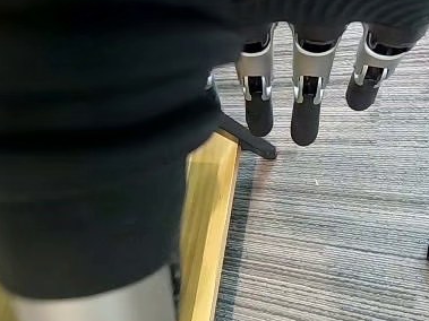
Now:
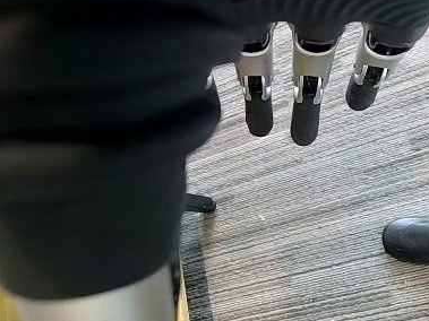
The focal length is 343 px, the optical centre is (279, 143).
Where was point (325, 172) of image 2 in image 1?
[394, 162]
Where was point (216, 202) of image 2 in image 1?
[278, 153]
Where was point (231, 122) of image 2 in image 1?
hidden
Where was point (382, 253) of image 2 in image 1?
[422, 258]
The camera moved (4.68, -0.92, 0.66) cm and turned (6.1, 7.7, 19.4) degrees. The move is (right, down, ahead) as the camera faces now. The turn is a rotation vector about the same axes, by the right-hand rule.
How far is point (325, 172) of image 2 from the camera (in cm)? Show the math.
Match in image 1: (394, 162)
Lens distortion: small
Corrected for the turn = (394, 162) rotated by (-6.1, -7.7, -19.4) degrees = (352, 166)
Shift in x = 352 − 325 = 27 px
Pixels from centre = 352 − 279 = 73 px
Depth = (focal length × move right − pixels from centre × move ahead) / shift = (343 × 4.68 − 73 × 0.66) / 27 = (1605.24 − 48.18) / 27 = 1557.06 / 27 = 57.7 cm
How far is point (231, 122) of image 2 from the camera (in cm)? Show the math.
Match in image 1: hidden, so can't triangulate
Estimated depth ≈ 67.1 cm
